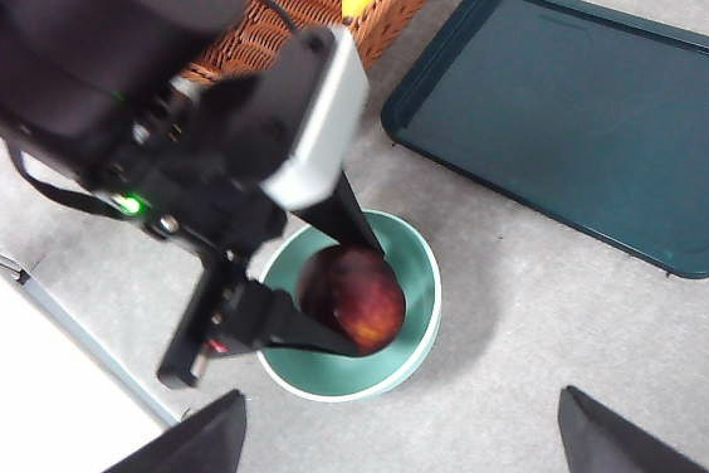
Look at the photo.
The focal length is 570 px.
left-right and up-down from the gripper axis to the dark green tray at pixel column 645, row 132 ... 0.16 m right / 0.02 m up.
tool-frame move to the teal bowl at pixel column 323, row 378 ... 0.05 m left / 0.11 m down / 0.19 m forward.
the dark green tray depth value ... 0.38 m.
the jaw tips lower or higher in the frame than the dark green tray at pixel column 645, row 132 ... Lower.
